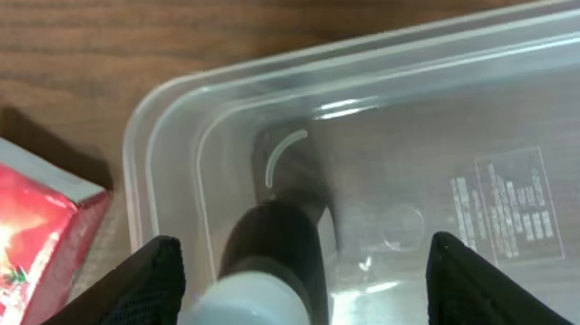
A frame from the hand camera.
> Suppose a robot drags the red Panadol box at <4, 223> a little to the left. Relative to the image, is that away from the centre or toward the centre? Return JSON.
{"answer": "away from the centre"}
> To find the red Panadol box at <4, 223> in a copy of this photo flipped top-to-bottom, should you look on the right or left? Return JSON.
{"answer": "left"}
